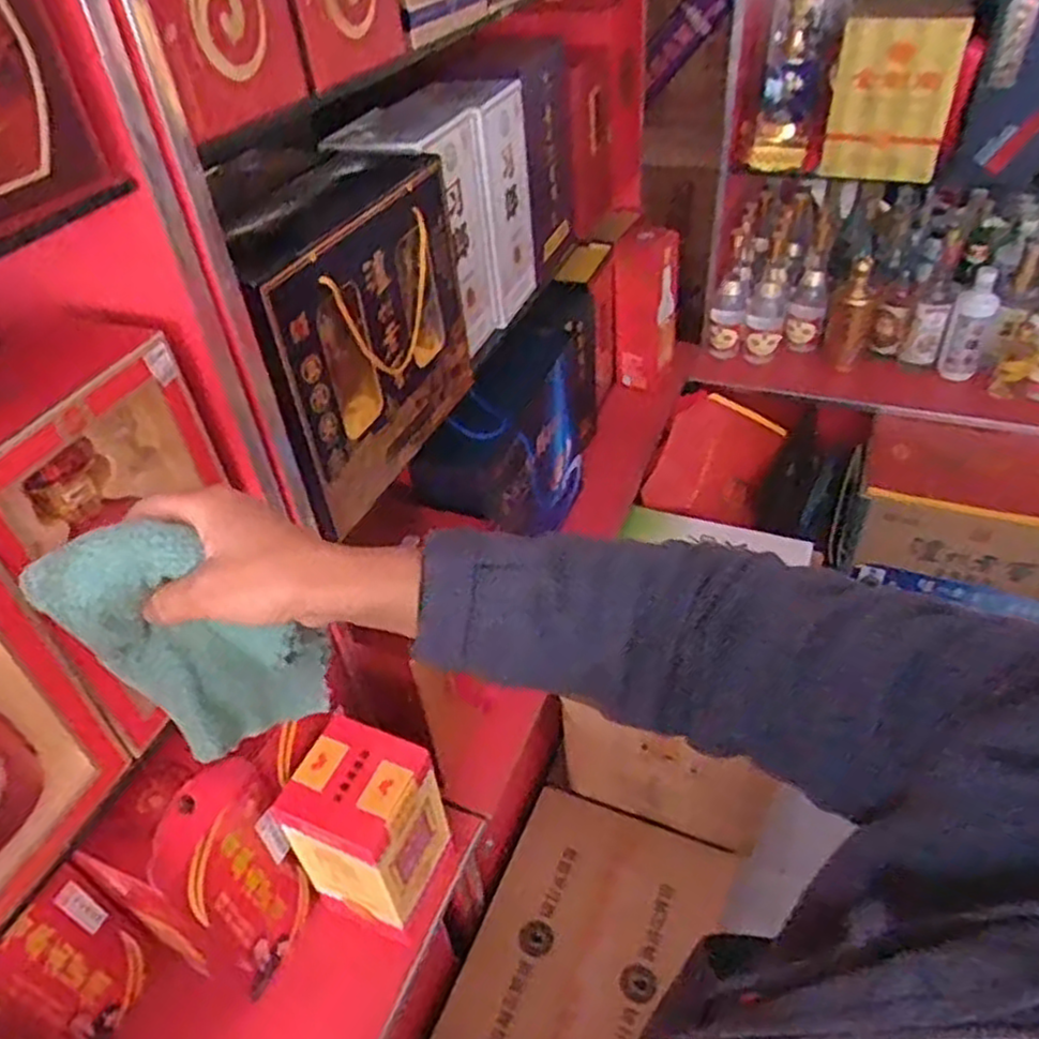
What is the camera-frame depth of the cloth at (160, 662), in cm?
41.2
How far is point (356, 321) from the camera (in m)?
0.757
